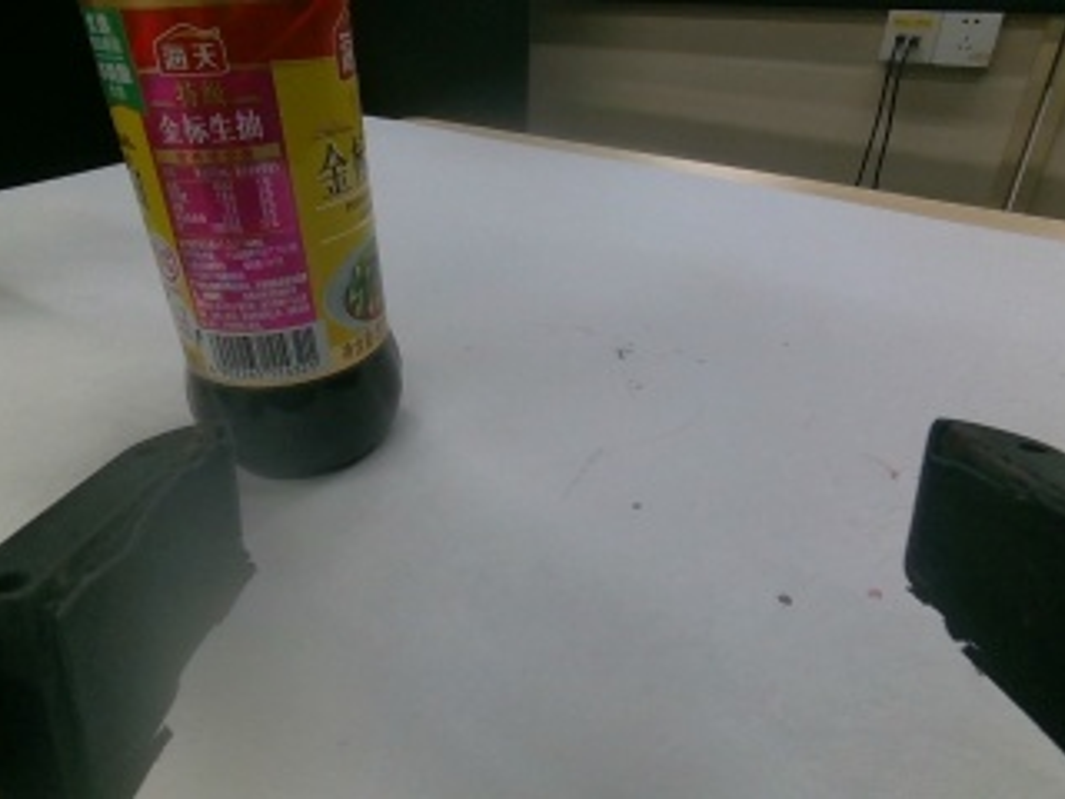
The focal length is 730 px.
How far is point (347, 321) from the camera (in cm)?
20.1
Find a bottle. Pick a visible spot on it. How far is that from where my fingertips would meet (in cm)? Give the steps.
Where the fingertips would meet: pixel (565, 441), depth ≈ 11.2 cm
Bottle: pixel (261, 234), depth ≈ 17.8 cm
Forward = object depth - fingertip depth = 17.8 - 11.2 = 6.6 cm
Right of the fingertips ≈ -7.0 cm
Down from the fingertips ≈ -4.7 cm
Straight-line distance = √(forward² + right² + down²) = √(6.6² + (-7.0)² + (-4.7)²) = 10.7 cm
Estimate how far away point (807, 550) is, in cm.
19.2
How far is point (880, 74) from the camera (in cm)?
130.6
